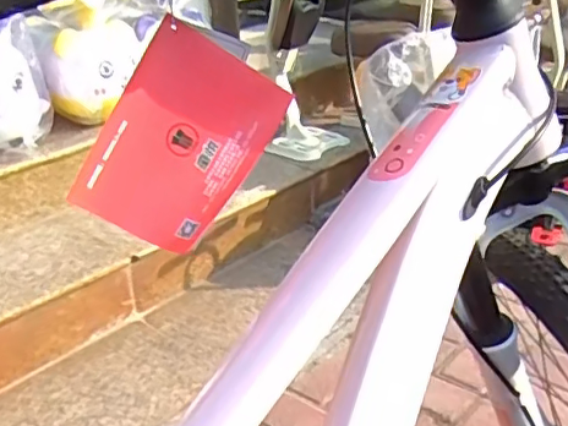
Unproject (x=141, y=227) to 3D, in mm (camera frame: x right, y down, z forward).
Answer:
(-93, 9, 447)

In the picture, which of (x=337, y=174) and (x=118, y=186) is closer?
(x=118, y=186)

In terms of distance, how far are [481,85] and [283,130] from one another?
147.4 cm

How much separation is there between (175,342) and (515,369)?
919 millimetres

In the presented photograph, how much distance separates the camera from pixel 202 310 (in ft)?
4.874

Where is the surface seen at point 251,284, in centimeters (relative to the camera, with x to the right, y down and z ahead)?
(-7.4, 16.4, 157.0)

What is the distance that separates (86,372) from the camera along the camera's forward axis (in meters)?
1.315

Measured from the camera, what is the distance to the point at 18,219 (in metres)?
1.464

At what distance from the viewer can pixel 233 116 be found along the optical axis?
459 millimetres

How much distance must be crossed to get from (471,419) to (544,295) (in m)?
0.643

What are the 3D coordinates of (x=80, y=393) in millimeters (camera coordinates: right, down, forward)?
(-374, 331, 1266)

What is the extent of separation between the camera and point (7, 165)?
141.7 cm

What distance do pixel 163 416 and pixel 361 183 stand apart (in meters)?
0.932

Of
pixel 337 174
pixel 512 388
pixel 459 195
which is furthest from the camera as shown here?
pixel 337 174

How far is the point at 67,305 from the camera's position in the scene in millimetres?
1312

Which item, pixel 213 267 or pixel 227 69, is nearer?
pixel 227 69

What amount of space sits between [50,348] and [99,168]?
98.5 cm

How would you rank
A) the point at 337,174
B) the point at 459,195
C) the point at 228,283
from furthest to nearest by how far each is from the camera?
the point at 337,174
the point at 228,283
the point at 459,195

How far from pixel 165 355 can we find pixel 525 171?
1.018 meters

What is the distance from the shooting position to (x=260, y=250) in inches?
66.28

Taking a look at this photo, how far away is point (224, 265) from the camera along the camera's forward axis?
1.625 m

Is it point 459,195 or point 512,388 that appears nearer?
point 459,195

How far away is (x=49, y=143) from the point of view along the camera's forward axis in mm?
1462
